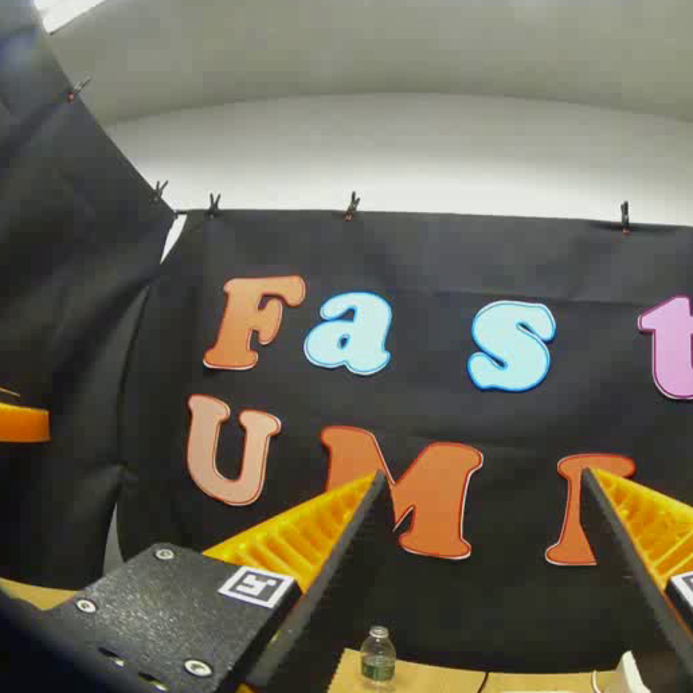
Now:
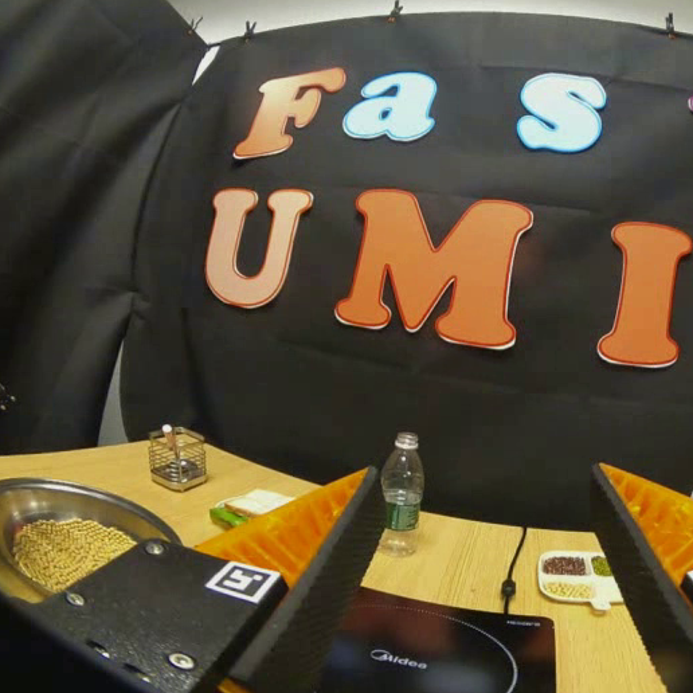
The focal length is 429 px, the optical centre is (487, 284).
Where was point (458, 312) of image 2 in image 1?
[419, 531]
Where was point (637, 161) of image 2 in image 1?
[584, 390]
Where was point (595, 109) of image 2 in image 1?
[544, 341]
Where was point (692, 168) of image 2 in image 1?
[638, 390]
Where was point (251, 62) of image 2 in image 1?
[216, 246]
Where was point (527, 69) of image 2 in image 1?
[478, 295]
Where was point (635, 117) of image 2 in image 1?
[584, 343]
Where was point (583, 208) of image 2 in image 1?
[529, 447]
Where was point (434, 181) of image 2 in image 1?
[391, 419]
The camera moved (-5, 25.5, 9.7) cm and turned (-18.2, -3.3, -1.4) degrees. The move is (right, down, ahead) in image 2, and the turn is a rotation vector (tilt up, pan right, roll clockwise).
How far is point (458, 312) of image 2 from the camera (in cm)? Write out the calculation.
In image 1: (419, 531)
Lens distortion: too large to triangulate
Depth ≈ 76.5 cm
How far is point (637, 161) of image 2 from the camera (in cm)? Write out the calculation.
In image 1: (584, 390)
Lens distortion: too large to triangulate
Depth ≈ 76.7 cm
